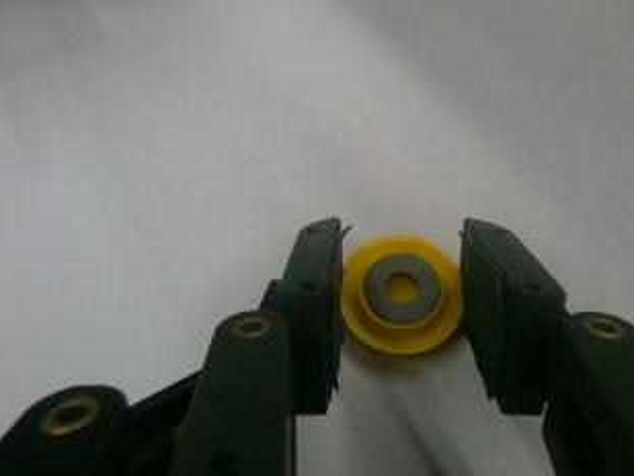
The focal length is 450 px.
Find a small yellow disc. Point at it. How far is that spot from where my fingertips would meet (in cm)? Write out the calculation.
Where the fingertips would meet: pixel (401, 272), depth ≈ 11.2 cm
Small yellow disc: pixel (401, 335), depth ≈ 9.0 cm
Forward = object depth - fingertip depth = 9.0 - 11.2 = -2.2 cm
Right of the fingertips ≈ -0.2 cm
Down from the fingertips ≈ 1.2 cm
Straight-line distance = sqrt(forward^2 + right^2 + down^2) = sqrt((-2.2)^2 + (-0.2)^2 + 1.2^2) = 2.5 cm
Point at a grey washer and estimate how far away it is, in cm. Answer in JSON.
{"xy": [384, 294], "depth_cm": 9.0}
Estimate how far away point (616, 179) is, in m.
0.129
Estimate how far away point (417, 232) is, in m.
0.120
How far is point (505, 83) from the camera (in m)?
0.148
